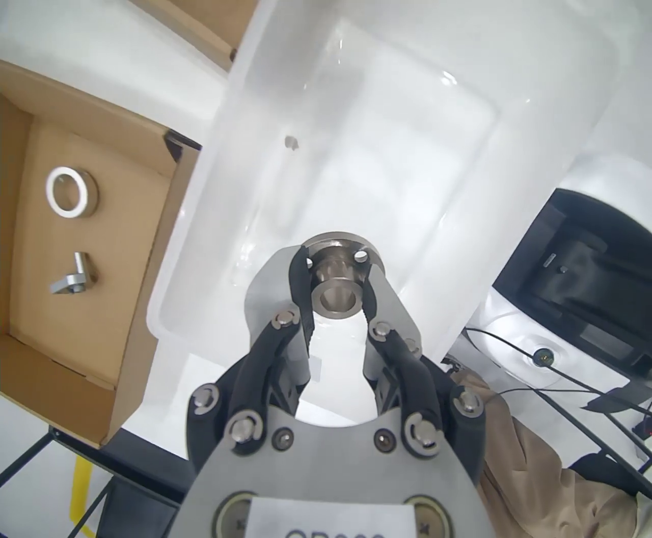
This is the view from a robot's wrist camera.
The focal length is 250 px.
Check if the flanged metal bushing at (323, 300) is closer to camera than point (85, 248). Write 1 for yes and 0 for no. 1
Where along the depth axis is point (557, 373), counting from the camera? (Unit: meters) 0.546 meters.
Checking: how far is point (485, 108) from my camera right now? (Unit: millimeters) 208 millimeters.
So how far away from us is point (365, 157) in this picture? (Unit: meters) 0.221 meters.
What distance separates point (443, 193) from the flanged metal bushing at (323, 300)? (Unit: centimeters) 17.3 centimeters.
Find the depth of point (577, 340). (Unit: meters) 0.550 meters.
